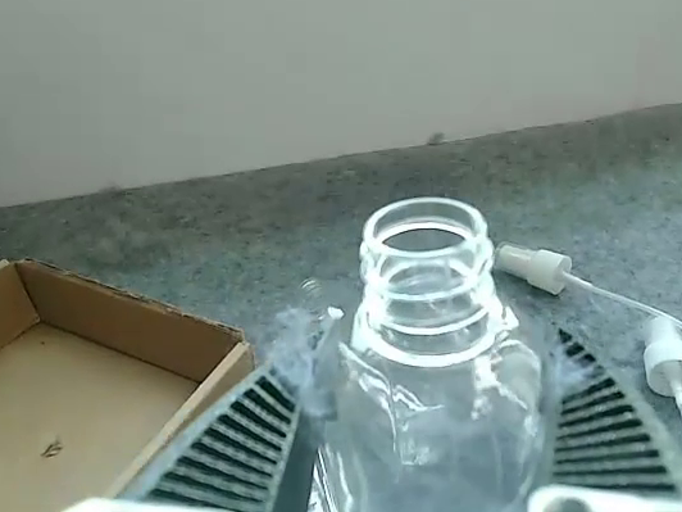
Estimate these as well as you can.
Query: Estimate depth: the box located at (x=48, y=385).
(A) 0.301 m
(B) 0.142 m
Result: A
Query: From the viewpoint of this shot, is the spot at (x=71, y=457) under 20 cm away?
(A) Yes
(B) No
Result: B
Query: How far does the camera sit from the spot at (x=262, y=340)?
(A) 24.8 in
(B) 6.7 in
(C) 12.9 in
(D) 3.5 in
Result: C
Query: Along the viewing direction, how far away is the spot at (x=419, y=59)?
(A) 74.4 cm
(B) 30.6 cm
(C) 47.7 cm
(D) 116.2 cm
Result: C
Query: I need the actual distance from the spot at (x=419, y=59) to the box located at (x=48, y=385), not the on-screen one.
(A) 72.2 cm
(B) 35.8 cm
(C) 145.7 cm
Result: B
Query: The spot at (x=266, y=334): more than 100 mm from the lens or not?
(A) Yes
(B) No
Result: A
